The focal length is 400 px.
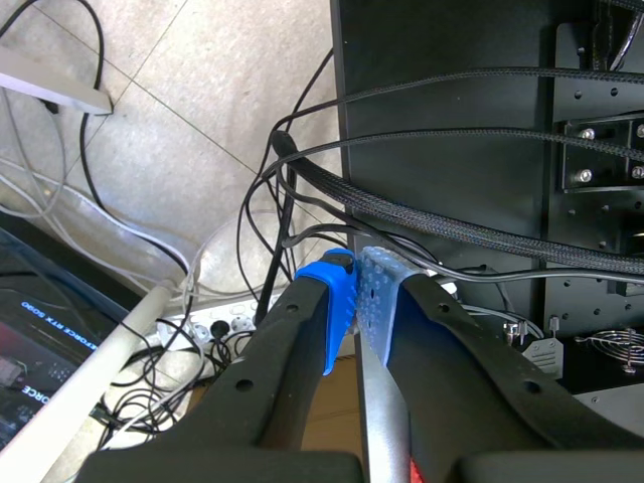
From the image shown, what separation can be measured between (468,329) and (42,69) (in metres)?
0.760

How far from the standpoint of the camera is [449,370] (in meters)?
0.081

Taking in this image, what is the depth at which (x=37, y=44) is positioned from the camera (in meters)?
0.738

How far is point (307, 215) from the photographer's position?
0.869 meters

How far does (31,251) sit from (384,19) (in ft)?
2.498

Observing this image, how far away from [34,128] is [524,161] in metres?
0.880

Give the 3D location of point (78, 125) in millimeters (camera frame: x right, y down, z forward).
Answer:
(-491, -248, 780)

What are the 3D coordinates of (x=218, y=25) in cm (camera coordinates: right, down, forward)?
(-20.8, -43.8, 76.6)

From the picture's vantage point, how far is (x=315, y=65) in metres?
0.803

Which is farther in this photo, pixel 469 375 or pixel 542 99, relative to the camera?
pixel 542 99

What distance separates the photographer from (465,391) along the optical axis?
7.5 centimetres

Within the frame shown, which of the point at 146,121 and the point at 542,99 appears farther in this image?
the point at 146,121

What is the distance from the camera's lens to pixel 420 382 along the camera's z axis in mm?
93

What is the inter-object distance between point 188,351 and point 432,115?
0.752 meters

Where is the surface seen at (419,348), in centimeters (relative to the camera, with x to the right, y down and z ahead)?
(2.2, 2.3, 9.2)

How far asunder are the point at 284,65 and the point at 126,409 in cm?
81.8

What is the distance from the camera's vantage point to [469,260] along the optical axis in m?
0.323

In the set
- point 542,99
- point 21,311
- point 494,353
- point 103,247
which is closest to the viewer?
point 494,353

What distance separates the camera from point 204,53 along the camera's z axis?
775 millimetres

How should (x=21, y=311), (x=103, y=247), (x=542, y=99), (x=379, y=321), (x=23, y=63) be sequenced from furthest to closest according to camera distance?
1. (x=103, y=247)
2. (x=21, y=311)
3. (x=23, y=63)
4. (x=542, y=99)
5. (x=379, y=321)

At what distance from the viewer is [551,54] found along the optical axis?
30.0 cm

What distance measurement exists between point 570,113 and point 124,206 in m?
0.804
